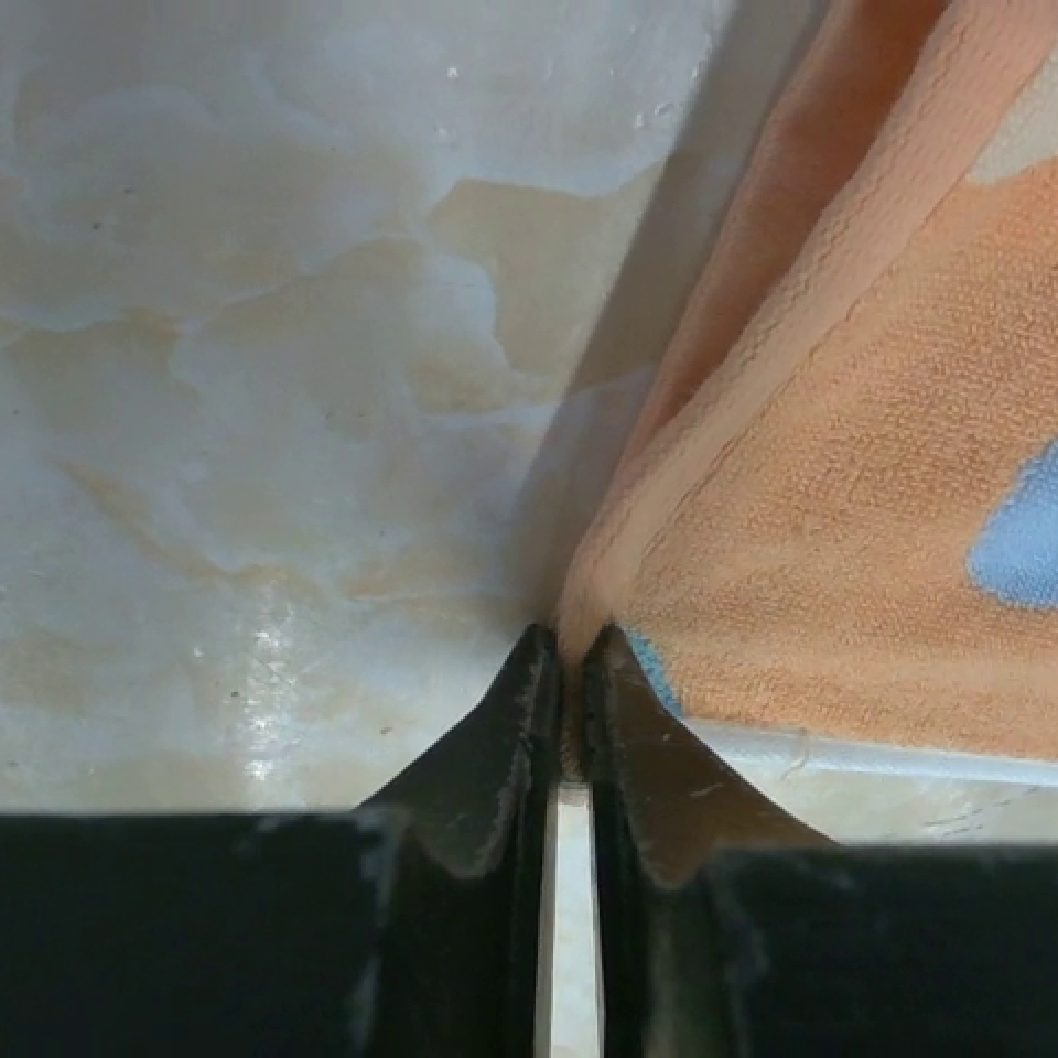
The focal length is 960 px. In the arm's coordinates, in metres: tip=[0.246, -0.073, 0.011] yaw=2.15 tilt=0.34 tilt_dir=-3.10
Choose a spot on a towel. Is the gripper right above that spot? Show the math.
Towel: pixel (1048, 508)
Where the gripper would land: (572, 648)
Error right in the picture ≈ 0.076 m
Error up in the picture ≈ 0.018 m
Picture right, in the arm's axes = (cos(yaw), sin(yaw)) = (cos(2.15), sin(2.15)) = (-0.547, 0.837)
Picture up, in the arm's axes = (-sin(yaw), cos(yaw)) = (-0.837, -0.547)
Move = error right × picture right + error up × picture up = 0.076 × (-0.547, 0.837) + 0.018 × (-0.837, -0.547) = (-0.057, 0.054) m
Goal = tip + move = (0.246, -0.073) + (-0.057, 0.054) = (0.189, -0.019) m
Length of the move = √((-0.057)² + 0.054²) = 0.079 m
Lined up (within 0.02 m)? 0.079 ≥ 0.02, so no
